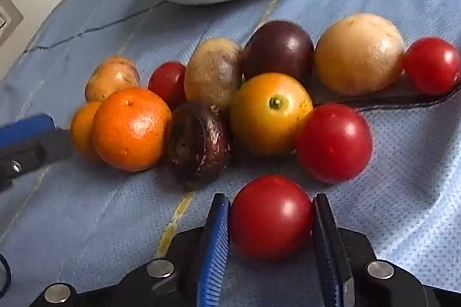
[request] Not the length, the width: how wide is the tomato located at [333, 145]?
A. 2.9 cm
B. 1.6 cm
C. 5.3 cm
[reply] A
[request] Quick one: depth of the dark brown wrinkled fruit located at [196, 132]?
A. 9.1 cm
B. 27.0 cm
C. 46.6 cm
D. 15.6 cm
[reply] D
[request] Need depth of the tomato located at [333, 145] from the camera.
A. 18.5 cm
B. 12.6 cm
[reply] B
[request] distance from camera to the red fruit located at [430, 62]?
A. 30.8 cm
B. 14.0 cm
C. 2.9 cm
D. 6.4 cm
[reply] B
